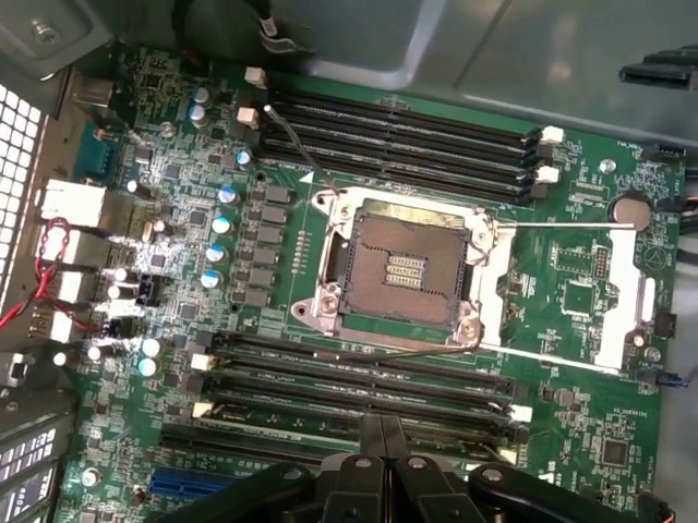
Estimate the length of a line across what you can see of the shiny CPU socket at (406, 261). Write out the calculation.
Physical size ~ 7.7 cm
Opposite edges: (391, 345), (418, 196)
Size in the image = sqrt((418 - 391)**2 + (345 - 196)**2) = 151 px
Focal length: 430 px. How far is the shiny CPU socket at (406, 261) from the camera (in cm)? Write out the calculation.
Depth = focal length * physical size / size in the image = 430 * 7.7 / 151 = 21.9 cm
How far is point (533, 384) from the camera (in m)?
0.22
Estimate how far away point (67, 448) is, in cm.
19.9
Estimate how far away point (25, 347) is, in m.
0.18
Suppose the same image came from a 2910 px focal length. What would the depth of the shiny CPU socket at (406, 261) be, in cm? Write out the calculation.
Depth = focal length * physical size / size in the image = 2910 * 7.7 / 151 = 148.4 cm
